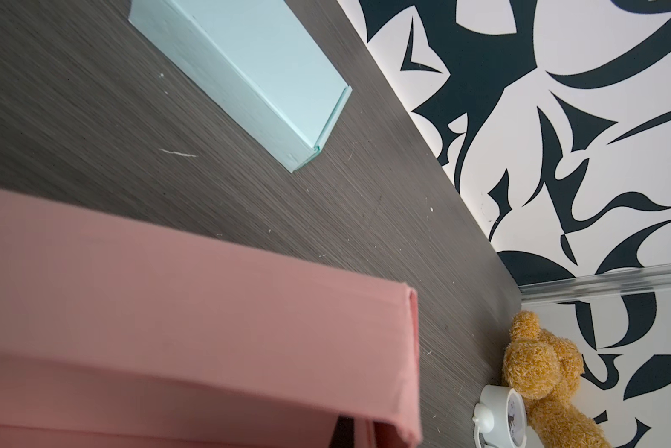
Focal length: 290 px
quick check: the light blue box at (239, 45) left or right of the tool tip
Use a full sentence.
The lateral correction needed for the light blue box at (239, 45) is to the left.
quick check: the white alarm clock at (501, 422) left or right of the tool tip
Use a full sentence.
The lateral correction needed for the white alarm clock at (501, 422) is to the right.
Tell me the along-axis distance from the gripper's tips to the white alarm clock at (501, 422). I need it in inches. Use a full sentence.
To be level with the white alarm clock at (501, 422), the gripper must still advance 8.3 in.
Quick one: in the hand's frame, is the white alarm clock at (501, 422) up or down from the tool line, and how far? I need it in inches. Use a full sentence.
For the arm to point straight at the white alarm clock at (501, 422), its up/down shift in the gripper's own frame is 12.0 in down.
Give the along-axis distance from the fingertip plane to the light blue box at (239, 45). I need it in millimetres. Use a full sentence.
Depth-wise, along the approach, the light blue box at (239, 45) lies in front of the fingers by 203 mm.
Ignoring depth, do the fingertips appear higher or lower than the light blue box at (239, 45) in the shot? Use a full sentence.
The fingertips are lower in the shot.
